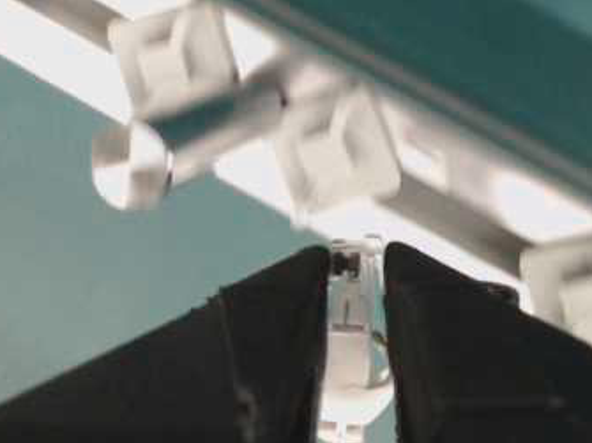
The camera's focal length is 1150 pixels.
[request] Estimate the camera's range to the surface at (343, 426). Use m.
[reply] The surface at (343, 426) appears at a camera distance of 0.169 m.
[request] Estimate the camera's range to the surface at (73, 276). Use m.
[reply] The surface at (73, 276) appears at a camera distance of 0.258 m.
[request] Estimate the camera's range to the surface at (237, 334). Use m.
[reply] The surface at (237, 334) appears at a camera distance of 0.107 m.
[request] Estimate the camera's range to the surface at (121, 52). Use m.
[reply] The surface at (121, 52) appears at a camera distance of 0.203 m.
[request] Estimate the camera's range to the surface at (11, 345). Use m.
[reply] The surface at (11, 345) appears at a camera distance of 0.267 m.
[request] Estimate the camera's range to the surface at (495, 64). Use m.
[reply] The surface at (495, 64) appears at a camera distance of 0.218 m.
